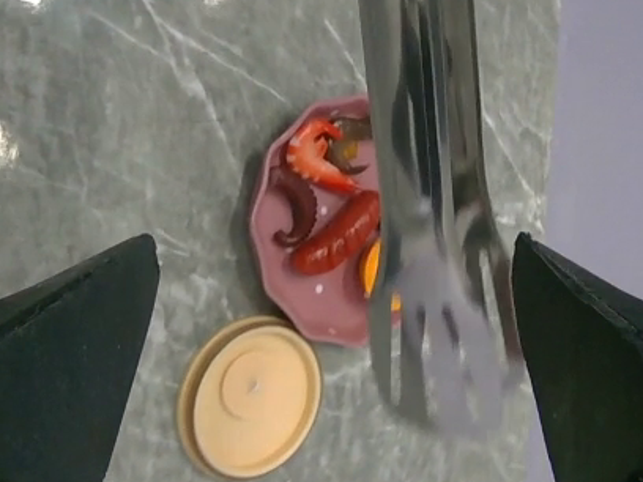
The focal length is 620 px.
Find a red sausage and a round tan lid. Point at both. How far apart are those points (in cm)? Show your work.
Red sausage: at (338, 233), depth ≈ 46.4 cm
Round tan lid: at (251, 396), depth ≈ 43.6 cm
Gap across the image ≈ 12.7 cm
Depth gap = 46.4 − 43.6 = 2.8 cm
Total distance = √(gap across the image² + depth gap²) = √(12.7² + 2.8²) = 13.0 cm
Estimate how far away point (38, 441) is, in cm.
9.5
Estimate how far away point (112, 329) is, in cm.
12.4
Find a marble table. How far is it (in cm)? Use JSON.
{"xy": [26, 115], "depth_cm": 35.6}
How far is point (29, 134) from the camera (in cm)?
35.6
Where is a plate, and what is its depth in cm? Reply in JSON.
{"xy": [286, 213], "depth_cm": 46.0}
